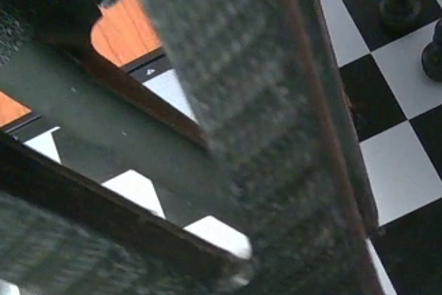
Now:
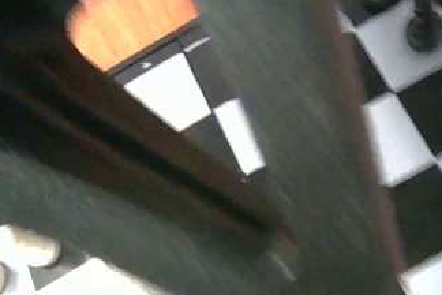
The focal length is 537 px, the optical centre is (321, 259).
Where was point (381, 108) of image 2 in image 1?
[393, 135]
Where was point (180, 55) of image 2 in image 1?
hidden
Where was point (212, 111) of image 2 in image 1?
hidden
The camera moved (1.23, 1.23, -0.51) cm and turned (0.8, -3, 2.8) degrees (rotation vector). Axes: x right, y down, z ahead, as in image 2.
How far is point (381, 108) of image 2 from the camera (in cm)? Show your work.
Match in image 1: (393, 135)
Lens distortion: small
Corrected for the turn = (393, 135) rotated by (-0.8, 3, -2.8) degrees = (416, 138)
Disparity in x = 416 - 381 = 35 px
Pixels from centre = 416 - 321 = 95 px
Depth = (focal length * move right - pixels from centre * move ahead) / disparity = (537 * 1.23 - 95 * (-0.51)) / 35 = (660.51 - (-48.45)) / 35 = 708.96 / 35 = 20.3 cm
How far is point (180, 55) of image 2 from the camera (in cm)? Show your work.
Match in image 1: hidden, so can't triangulate
Depth by eye ~ 22.1 cm
